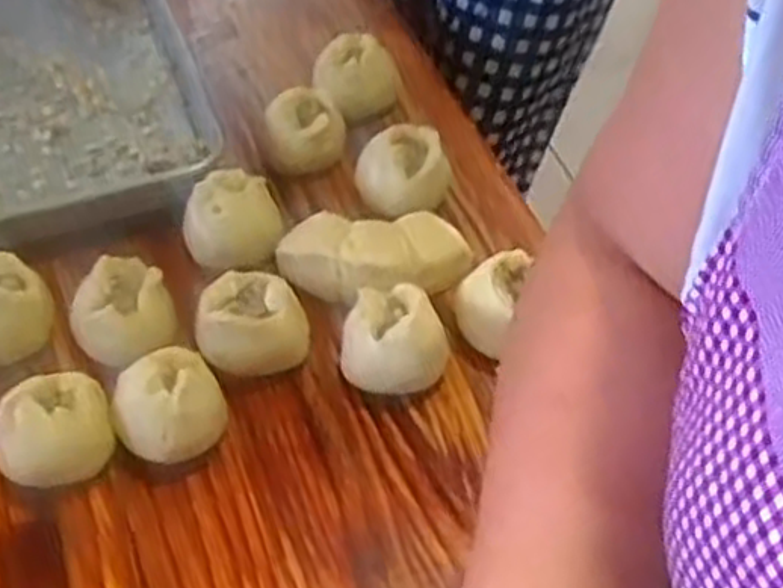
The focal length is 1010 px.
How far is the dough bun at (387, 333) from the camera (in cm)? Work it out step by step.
Opposite edges: (395, 284), (394, 397)
Actual size: about 8.1 cm
Size in pixels = sqrt((395 - 394)^2 + (397 - 284)^2) = 113 px
Distance = focal length * actual size / size in pixels = 1010 * 8.1 / 113 = 72.4 cm
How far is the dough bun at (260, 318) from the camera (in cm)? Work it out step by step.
Opposite edges: (195, 324), (309, 324)
Actual size: about 8.2 cm
Size in pixels = 309 - 195 = 114 px
Distance = focal length * actual size / size in pixels = 1010 * 8.2 / 114 = 72.6 cm
